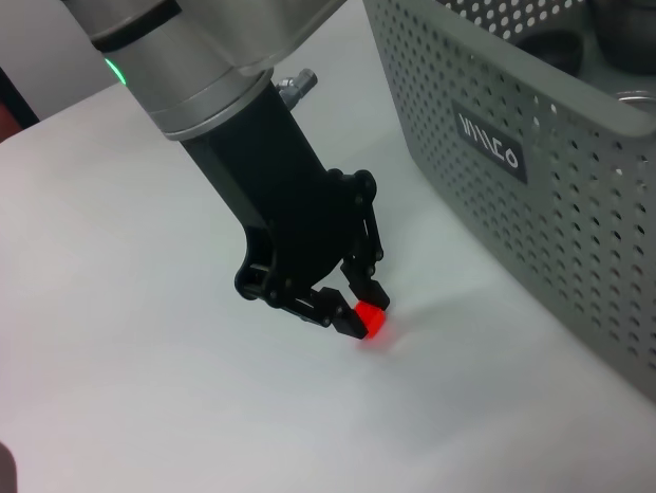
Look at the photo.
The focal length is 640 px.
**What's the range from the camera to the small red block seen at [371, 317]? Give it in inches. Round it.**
Approximately 14in.

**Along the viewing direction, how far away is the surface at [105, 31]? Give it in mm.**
Maybe 216mm.

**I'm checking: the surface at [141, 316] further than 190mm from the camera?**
yes

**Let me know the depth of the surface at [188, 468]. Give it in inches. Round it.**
It's 14in away.

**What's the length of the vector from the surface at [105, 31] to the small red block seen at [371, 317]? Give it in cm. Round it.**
Around 20cm, point to point.

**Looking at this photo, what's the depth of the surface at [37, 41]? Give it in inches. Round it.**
The camera is 31in from the surface at [37, 41].

